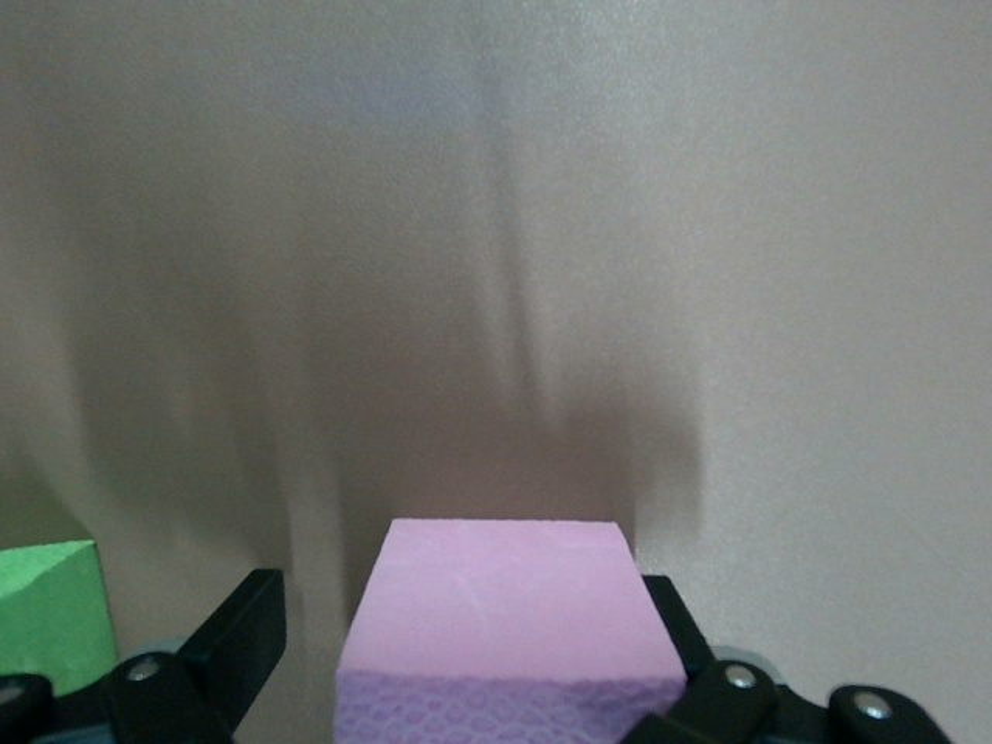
Operator: What's the fingertip-to-target distance if the target is the green block seen at [56, 631]?
[a] 101 millimeters [b] 51 millimeters [c] 202 millimeters [d] 402 millimeters
Robot: [a]
Operator: What's the fingertip-to-target distance if the target is the deeper pink block seen at [501, 631]?
[a] 113 millimeters [b] 54 millimeters
Robot: [b]
